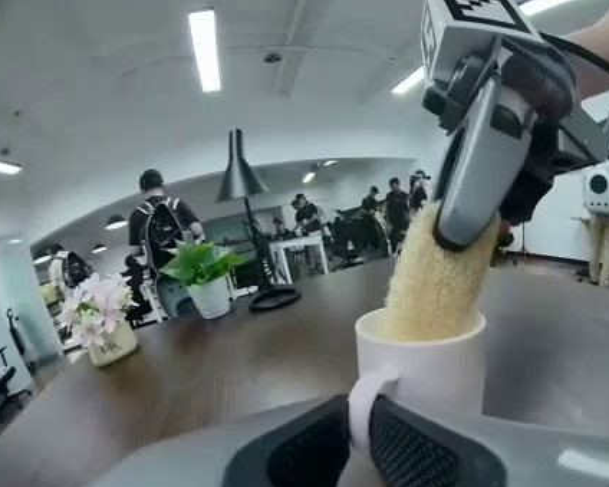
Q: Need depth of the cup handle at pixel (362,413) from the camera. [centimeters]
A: 8.4 centimeters
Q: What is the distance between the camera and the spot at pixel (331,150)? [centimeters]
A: 380.4 centimeters
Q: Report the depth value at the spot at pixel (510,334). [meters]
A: 0.177 meters
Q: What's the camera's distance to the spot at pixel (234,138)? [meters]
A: 0.637 meters
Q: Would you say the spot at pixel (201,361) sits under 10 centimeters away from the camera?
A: no
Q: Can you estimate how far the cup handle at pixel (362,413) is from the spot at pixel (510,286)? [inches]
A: 16.9 inches
